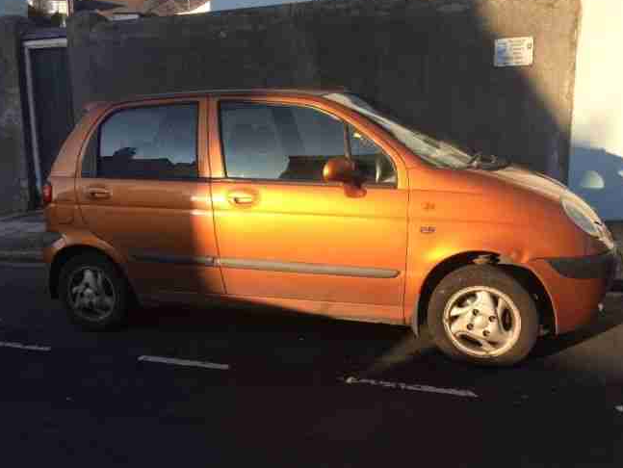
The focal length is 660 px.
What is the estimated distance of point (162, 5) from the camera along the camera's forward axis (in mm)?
45134

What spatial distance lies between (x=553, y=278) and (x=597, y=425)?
2.98 feet

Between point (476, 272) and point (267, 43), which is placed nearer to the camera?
point (476, 272)

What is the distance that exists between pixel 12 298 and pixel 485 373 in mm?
4622

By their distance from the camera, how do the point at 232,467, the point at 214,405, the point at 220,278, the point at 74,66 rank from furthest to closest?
the point at 74,66 > the point at 220,278 > the point at 214,405 > the point at 232,467

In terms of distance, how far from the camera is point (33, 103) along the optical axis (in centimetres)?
1105

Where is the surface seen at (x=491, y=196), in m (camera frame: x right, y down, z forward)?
(1.11, -0.23, 4.10)

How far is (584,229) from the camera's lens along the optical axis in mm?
4110

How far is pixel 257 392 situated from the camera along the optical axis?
13.3ft

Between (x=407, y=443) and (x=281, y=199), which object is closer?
(x=407, y=443)

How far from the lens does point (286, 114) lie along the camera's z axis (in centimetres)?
461

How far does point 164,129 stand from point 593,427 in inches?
136

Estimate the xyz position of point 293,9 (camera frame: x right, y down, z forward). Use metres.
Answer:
(-0.24, -2.99, 8.84)

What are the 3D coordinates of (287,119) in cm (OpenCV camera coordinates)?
(-17, -79, 459)

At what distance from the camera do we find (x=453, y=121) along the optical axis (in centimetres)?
842

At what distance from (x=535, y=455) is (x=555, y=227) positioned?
56.0 inches

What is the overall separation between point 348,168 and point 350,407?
1.47 m

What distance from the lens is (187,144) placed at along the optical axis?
484 centimetres

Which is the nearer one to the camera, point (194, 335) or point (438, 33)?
point (194, 335)

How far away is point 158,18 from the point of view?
965 centimetres

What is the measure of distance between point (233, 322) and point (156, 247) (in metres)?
0.94

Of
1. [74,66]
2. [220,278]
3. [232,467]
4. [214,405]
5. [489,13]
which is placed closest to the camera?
[232,467]

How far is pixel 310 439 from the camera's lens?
348 centimetres
